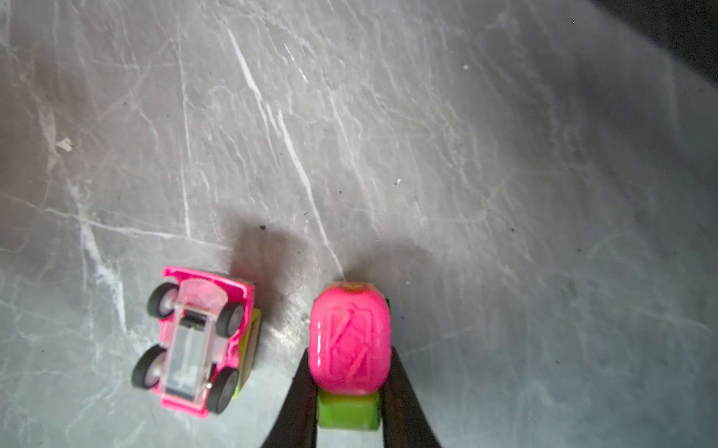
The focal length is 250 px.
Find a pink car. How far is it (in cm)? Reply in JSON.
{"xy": [195, 367], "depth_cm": 8.3}
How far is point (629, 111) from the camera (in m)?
0.102
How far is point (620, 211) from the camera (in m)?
0.103
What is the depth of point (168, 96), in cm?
11.4
